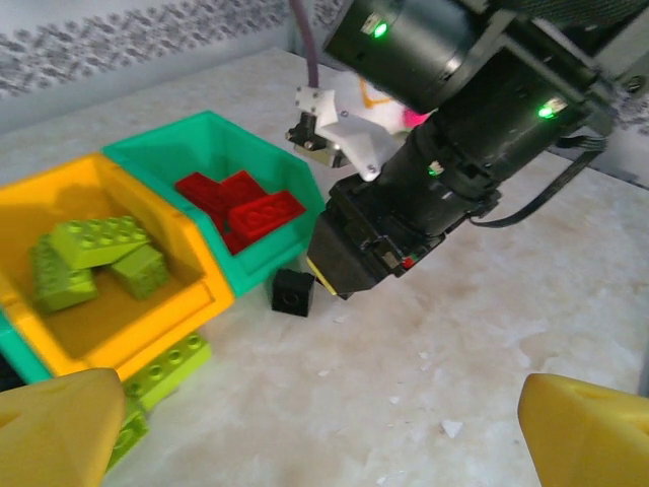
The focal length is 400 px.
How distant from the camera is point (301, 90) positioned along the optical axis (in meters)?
0.255

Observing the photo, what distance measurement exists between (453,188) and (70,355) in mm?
286

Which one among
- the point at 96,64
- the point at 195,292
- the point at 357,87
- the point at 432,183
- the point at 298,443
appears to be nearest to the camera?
the point at 432,183

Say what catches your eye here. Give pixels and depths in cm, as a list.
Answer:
- orange-yellow bin (152,322): 26.7 cm

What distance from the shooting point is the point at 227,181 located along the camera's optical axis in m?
0.385

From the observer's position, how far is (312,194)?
360mm

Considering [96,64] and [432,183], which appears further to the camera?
[96,64]

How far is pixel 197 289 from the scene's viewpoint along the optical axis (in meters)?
0.288

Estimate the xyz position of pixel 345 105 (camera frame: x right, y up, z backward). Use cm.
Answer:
(3.5, 17.9, -50.5)

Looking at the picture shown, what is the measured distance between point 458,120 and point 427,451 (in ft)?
0.692

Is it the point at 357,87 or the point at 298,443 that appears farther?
the point at 357,87

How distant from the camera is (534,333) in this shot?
0.341 meters

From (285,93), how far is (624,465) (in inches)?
25.70

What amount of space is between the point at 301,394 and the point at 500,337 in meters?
0.175

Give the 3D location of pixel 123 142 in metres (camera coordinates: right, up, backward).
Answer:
(-0.175, 0.094, -0.357)

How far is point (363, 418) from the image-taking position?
0.911 ft

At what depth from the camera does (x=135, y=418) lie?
0.242 meters

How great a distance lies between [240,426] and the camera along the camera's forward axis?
26.7 centimetres
